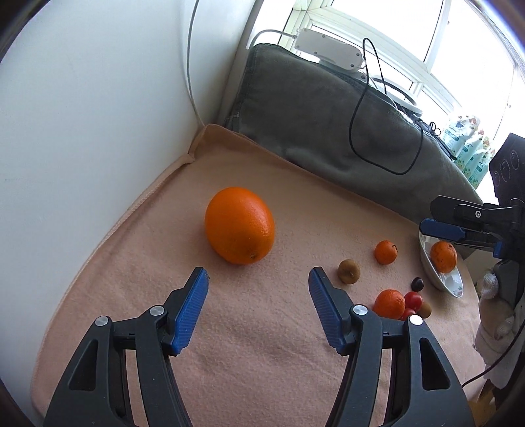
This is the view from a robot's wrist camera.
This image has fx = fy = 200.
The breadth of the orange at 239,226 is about 6.2 cm.
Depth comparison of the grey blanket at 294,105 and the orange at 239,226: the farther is the grey blanket.
